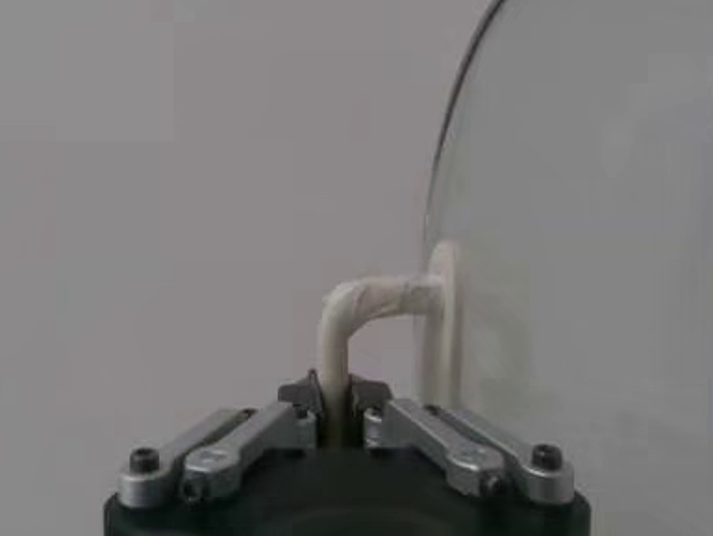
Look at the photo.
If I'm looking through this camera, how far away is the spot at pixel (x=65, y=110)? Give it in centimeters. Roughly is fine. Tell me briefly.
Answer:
From the lens, the spot at pixel (x=65, y=110) is about 51 cm away.
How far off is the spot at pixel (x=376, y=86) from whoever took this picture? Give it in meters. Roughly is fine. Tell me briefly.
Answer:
From the viewpoint of this photo, the spot at pixel (x=376, y=86) is 0.50 m away.
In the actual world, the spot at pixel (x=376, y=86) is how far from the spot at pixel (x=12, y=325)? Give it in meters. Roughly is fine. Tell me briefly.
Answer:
Between the spot at pixel (x=376, y=86) and the spot at pixel (x=12, y=325), the distance is 0.38 m.
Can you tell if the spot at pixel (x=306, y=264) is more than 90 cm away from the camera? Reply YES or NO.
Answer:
NO
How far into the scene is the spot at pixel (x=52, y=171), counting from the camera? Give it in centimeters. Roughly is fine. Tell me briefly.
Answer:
From the lens, the spot at pixel (x=52, y=171) is about 51 cm away.
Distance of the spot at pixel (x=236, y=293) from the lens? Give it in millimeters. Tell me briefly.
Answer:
Seen from the camera, the spot at pixel (x=236, y=293) lies at a depth of 520 mm.
